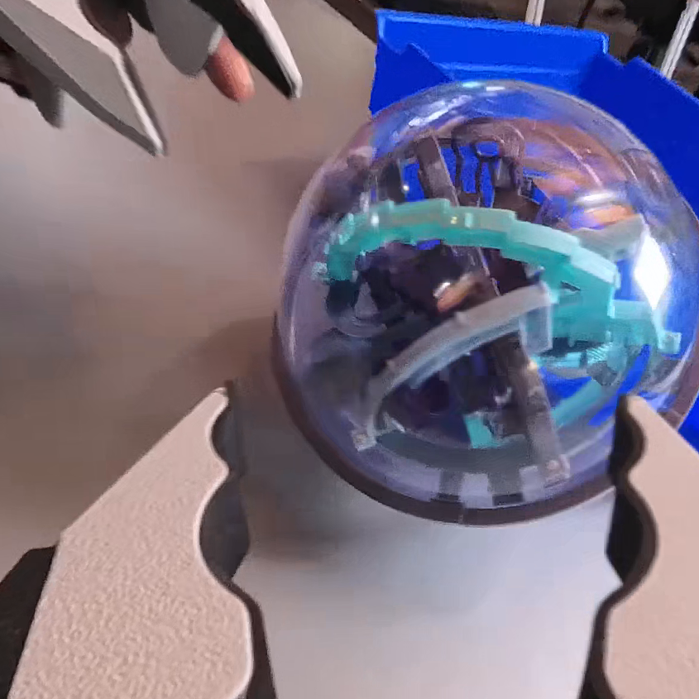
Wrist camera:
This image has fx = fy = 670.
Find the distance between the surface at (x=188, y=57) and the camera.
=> Roughly 0.289 m.
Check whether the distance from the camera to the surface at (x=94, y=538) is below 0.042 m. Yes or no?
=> No
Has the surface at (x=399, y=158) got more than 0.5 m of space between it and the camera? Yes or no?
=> No
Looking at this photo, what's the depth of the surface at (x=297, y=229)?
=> Close to 0.227 m.
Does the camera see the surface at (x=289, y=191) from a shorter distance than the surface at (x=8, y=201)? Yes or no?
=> No
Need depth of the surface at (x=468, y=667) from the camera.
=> It's about 0.231 m away.
